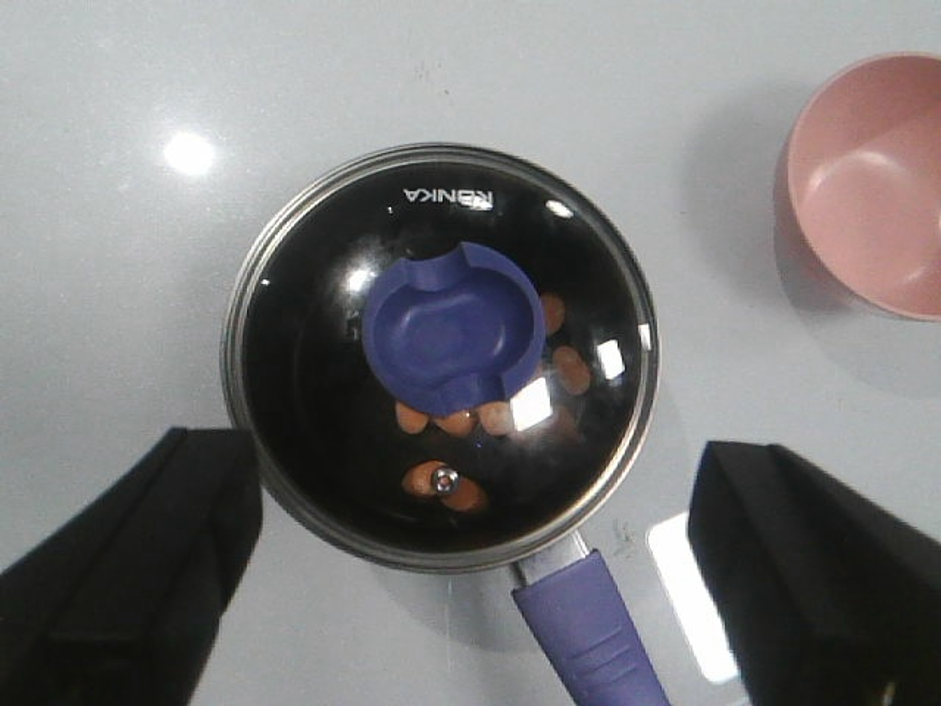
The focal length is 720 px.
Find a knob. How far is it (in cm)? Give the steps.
Pixel: (453, 333)
Edge pixels: (365, 354), (541, 306)
Span in pixels = sqrt((541 - 365)^2 + (354 - 306)^2) = 182 px
Physical span: about 6.0 cm
Distance from the camera = focal length * physical span / span in pixels = 720 * 6.0 / 182 = 23.7 cm
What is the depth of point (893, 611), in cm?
7.3
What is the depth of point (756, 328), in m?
0.384
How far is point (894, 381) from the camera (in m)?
0.384
